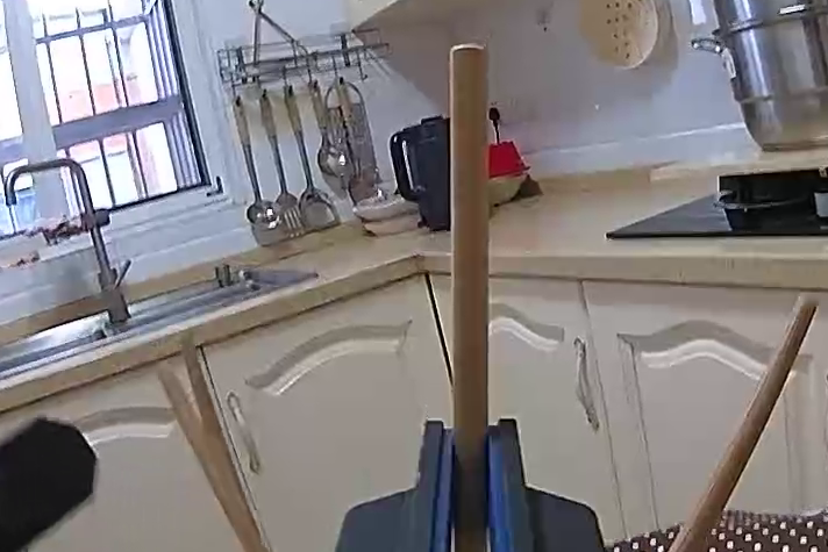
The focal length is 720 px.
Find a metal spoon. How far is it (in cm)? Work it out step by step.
Location: (287, 201)
Edge pixels: (259, 102), (294, 230)
Span in pixels = √((294 − 259)² + (230 − 102)²) = 133 px
Physical span ≈ 33.2 cm
Depth = focal length × physical span ÷ span in pixels = 720 × 33.2 ÷ 133 = 179.7 cm
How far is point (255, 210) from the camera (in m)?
1.684
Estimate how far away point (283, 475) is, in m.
1.149
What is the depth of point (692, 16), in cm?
132.9
